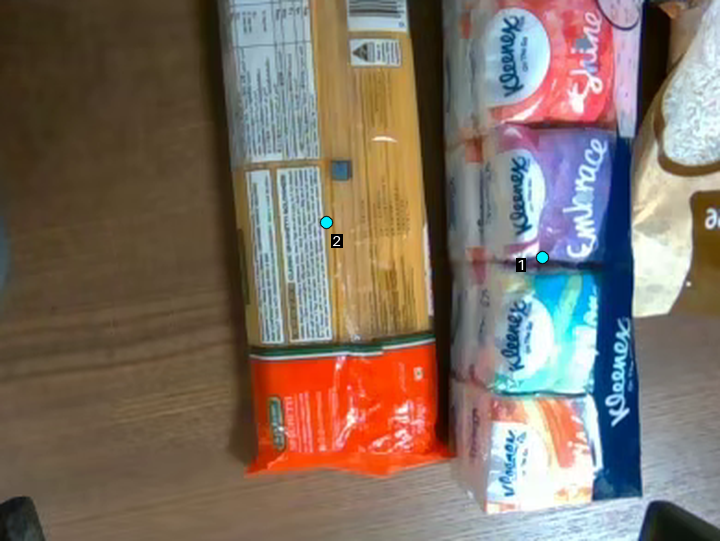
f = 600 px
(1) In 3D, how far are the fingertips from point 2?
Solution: The gap from the gripper tips to point 2 is around 18 cm.
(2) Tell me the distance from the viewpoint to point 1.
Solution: The depth of point 1 is 24 cm.
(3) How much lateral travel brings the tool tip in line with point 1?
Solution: The horizontal offset in the image from the tool tip to point 1 is 8 cm to the right.
